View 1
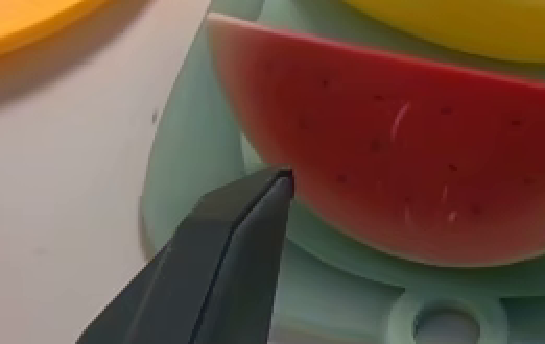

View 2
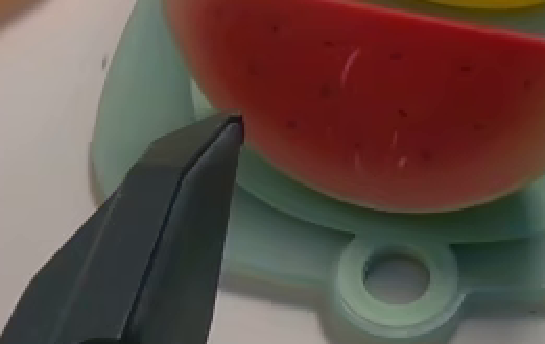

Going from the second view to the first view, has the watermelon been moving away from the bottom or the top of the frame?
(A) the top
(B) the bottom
A
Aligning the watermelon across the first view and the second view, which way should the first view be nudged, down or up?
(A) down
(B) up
B
